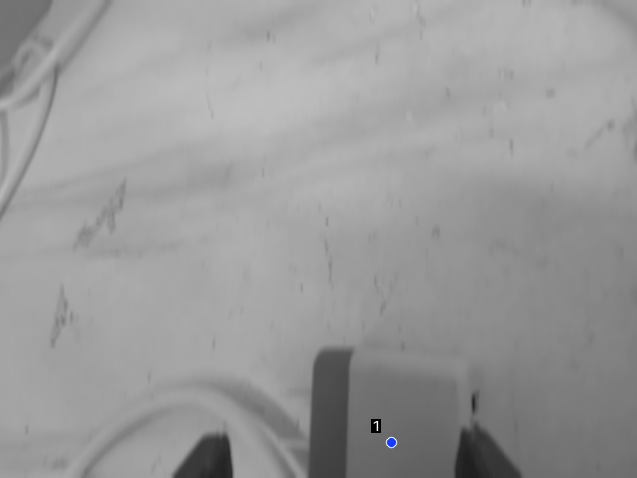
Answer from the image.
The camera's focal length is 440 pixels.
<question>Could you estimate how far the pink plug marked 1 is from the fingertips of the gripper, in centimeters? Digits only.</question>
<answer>2.7</answer>
